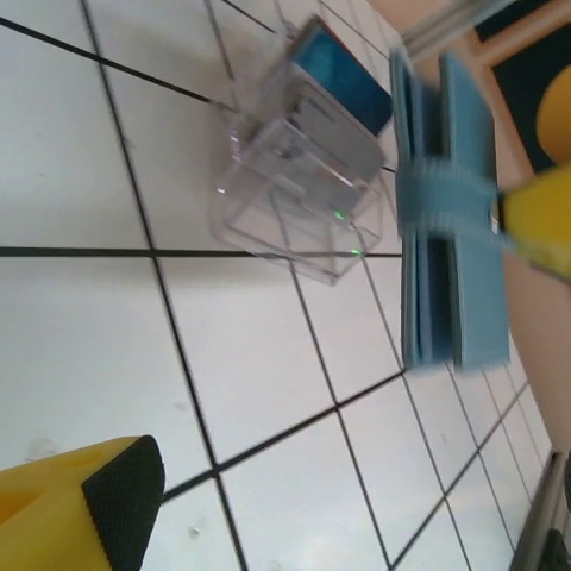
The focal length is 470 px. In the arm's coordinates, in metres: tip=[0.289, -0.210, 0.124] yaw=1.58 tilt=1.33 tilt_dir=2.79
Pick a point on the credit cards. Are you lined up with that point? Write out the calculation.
Credit cards: pixel (336, 95)
Spot straight below the gripper: (61, 530)
Offset right in the image: about 0.036 m
Offset up in the image: about 0.238 m
Image right, in the arm's axes = (cos(yaw), sin(yaw)) = (cos(1.58), sin(1.58)) = (-0.009, 1.000)
Image up, in the arm's axes = (-sin(yaw), cos(yaw)) = (-1.000, -0.009)
Move = offset right * image right + offset up * image up = 0.036 * (-0.009, 1.000) + 0.238 * (-1.000, -0.009) = (-0.238, 0.034) m
Target = tip + move = (0.289, -0.210) + (-0.238, 0.034) = (0.051, -0.176) m
Length of the move = sqrt((-0.238)^2 + 0.034^2) = 0.240 m
Lined up (within 0.02 m)? 0.240 >= 0.02, so no
